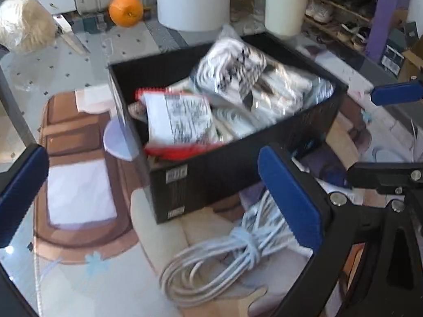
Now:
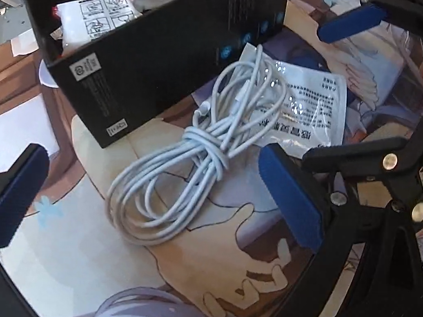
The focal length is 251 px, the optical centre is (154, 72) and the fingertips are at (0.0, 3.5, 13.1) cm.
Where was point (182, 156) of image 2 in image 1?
[228, 248]
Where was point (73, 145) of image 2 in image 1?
[131, 215]
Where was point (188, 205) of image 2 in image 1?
[221, 283]
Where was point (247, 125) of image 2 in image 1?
[282, 230]
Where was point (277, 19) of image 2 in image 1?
[321, 137]
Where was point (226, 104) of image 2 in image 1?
[266, 213]
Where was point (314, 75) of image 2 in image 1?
[339, 191]
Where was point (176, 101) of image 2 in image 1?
[226, 196]
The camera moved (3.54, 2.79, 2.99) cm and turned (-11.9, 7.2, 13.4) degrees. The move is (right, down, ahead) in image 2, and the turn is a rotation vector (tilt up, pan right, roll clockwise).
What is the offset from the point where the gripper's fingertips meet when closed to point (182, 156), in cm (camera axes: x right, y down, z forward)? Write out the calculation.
Match in image 1: (228, 248)
Lens distortion: too large to triangulate
Estimated depth ~ 11.4 cm
Right of the camera ~ 1.3 cm
Down from the camera ~ 4.0 cm
From the fingertips = (right, down, depth) - fingertips = (1.3, 4.0, 11.4) - (0.0, 3.5, 13.1) = (1.3, 0.5, -1.7) cm
If I closed now, would that point be between the fingertips? yes
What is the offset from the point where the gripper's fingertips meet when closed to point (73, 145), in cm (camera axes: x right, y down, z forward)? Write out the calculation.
Match in image 1: (131, 215)
Lens distortion: too large to triangulate
Estimated depth ~ 15.6 cm
Right of the camera ~ -5.4 cm
Down from the camera ~ 4.9 cm
From the fingertips = (right, down, depth) - fingertips = (-5.4, 4.9, 15.6) - (0.0, 3.5, 13.1) = (-5.4, 1.4, 2.5) cm
If I closed now, would that point be between the fingertips? no
